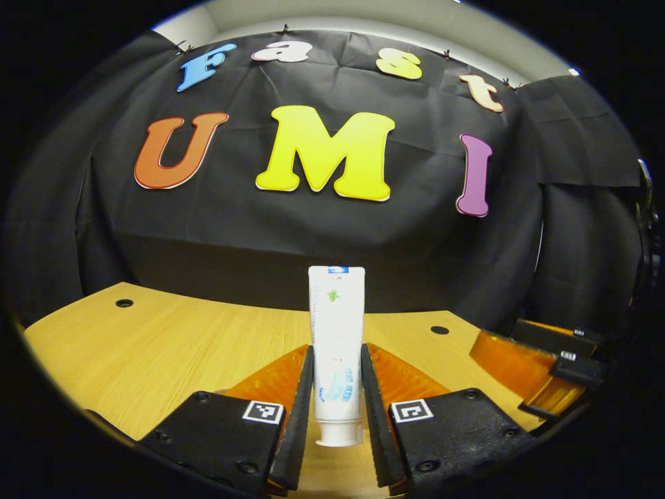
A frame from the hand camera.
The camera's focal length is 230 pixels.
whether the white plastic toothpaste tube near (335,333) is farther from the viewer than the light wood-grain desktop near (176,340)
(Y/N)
N
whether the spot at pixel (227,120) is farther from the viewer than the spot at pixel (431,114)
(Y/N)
N
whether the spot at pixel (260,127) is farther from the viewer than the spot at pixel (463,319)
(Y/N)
N
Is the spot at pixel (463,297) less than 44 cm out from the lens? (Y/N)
N
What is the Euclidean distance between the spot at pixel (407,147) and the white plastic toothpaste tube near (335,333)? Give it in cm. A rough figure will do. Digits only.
61
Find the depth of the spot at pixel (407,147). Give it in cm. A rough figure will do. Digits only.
55
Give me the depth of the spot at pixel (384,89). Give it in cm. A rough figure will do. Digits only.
53
